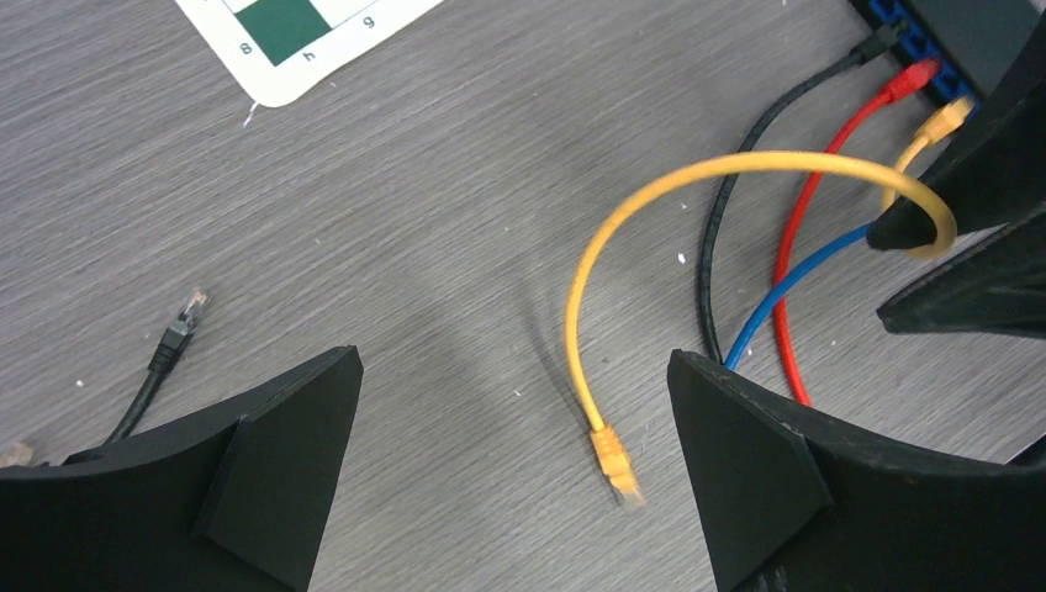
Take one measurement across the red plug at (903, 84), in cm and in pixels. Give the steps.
Actual span ≈ 3.7 cm
Opposite edges: (882, 99), (939, 61)
Span in pixels = √((939 − 882)² + (99 − 61)²) = 69 px
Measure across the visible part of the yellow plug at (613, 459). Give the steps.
Actual span ≈ 4.5 cm
Opposite edges: (602, 428), (631, 508)
Span in pixels = √((631 − 602)² + (508 − 428)²) = 85 px
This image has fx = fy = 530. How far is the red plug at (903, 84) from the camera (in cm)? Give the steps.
Depth = focal length × actual span ÷ span in pixels = 530 × 3.7 ÷ 69 = 28.4 cm
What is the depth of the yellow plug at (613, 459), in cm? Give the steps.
Depth = focal length × actual span ÷ span in pixels = 530 × 4.5 ÷ 85 = 28.1 cm
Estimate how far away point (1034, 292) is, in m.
0.164
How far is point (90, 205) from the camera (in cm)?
26.3
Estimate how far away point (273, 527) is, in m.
0.099
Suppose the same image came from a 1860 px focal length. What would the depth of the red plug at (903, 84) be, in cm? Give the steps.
Depth = focal length × actual span ÷ span in pixels = 1860 × 3.7 ÷ 69 = 99.7 cm
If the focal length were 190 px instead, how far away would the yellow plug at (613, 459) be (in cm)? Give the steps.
Depth = focal length × actual span ÷ span in pixels = 190 × 4.5 ÷ 85 = 10.1 cm
